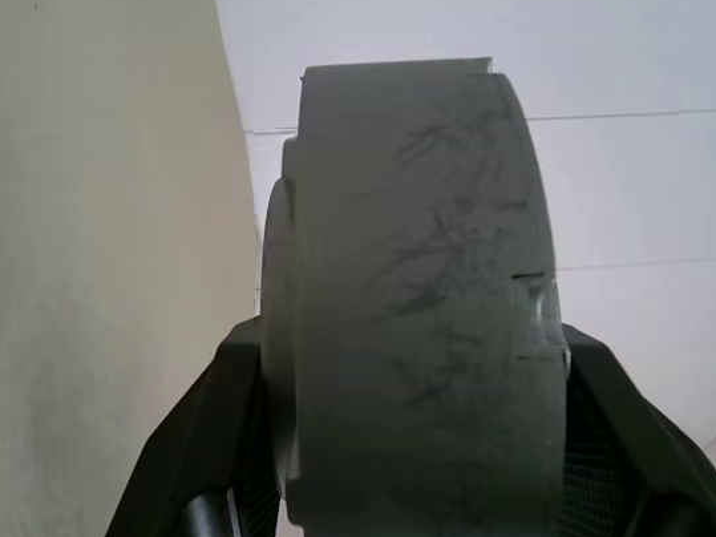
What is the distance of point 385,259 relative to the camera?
2.53 inches

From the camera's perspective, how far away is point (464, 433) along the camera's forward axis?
0.198 ft

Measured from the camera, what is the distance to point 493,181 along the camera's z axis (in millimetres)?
70

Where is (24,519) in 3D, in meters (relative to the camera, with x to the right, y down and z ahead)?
(-0.119, 0.090, 0.178)

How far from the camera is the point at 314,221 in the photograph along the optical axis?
2.63 inches

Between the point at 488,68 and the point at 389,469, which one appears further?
the point at 488,68

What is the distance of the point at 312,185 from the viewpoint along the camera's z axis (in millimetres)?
70

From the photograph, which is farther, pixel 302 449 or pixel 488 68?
pixel 488 68

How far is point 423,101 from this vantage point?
7.8 cm

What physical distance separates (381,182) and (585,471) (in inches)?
1.87

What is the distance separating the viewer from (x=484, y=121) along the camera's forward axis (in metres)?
0.075

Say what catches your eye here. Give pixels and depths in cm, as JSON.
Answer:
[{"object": "lid", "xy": [275, 358], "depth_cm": 7.0}]

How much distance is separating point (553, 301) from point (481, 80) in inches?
1.45

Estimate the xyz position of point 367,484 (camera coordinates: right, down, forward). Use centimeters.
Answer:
(0.1, 2.6, 6.1)

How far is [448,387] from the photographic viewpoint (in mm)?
61

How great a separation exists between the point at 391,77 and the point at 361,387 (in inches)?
1.97

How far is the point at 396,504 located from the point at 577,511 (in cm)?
2.8
